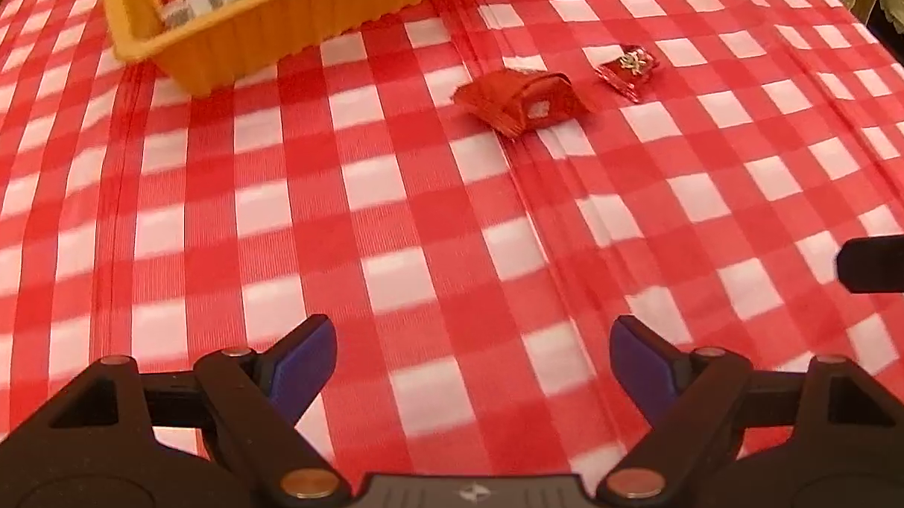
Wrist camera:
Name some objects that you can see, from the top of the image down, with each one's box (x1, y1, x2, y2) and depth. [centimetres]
red snack packet: [596, 45, 658, 103], 31.1 cm
red snack packet: [453, 69, 588, 137], 27.2 cm

